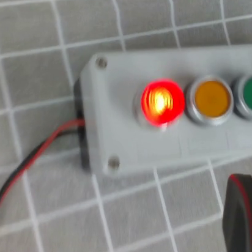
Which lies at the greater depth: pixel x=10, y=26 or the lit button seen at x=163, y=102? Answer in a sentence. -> Between the lit button seen at x=163, y=102 and pixel x=10, y=26, the one that lies farther from the camera is pixel x=10, y=26.
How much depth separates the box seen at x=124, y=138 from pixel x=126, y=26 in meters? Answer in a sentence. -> The additional distance from the camera to pixel x=126, y=26, beyond the box seen at x=124, y=138, is 0.087 m.
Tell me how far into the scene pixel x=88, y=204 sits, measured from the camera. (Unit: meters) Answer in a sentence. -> The estimated depth of pixel x=88, y=204 from the camera is 0.268 m.
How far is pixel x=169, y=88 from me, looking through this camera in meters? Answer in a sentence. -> Seen from the camera, pixel x=169, y=88 lies at a depth of 0.209 m.
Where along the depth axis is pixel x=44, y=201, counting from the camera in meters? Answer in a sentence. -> Measured from the camera, pixel x=44, y=201 is 0.260 m away.
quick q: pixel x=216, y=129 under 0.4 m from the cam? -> Yes
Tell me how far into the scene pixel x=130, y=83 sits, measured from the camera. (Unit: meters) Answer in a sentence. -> Pixel x=130, y=83 is at a depth of 0.219 m.
